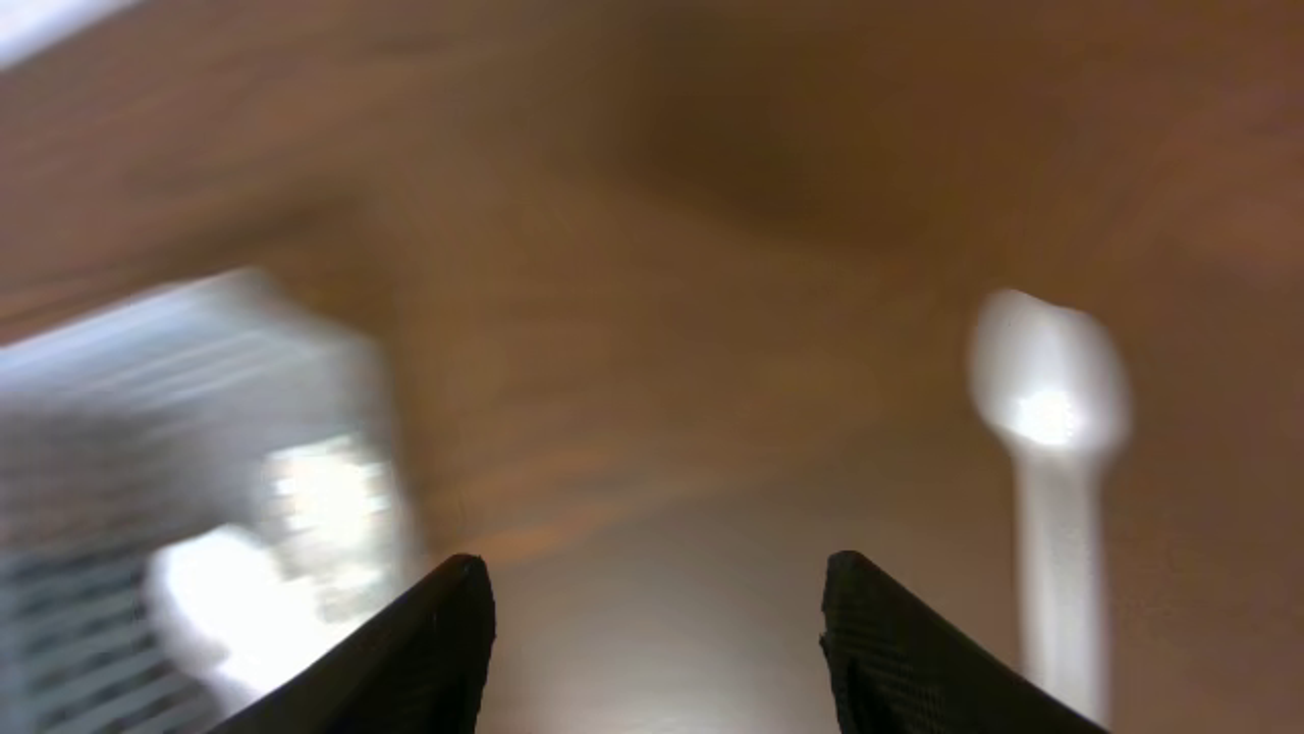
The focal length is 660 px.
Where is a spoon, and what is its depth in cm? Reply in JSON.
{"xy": [1048, 378], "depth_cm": 26.3}
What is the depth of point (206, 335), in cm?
31.8
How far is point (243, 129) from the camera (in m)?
0.325
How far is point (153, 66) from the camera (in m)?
0.335
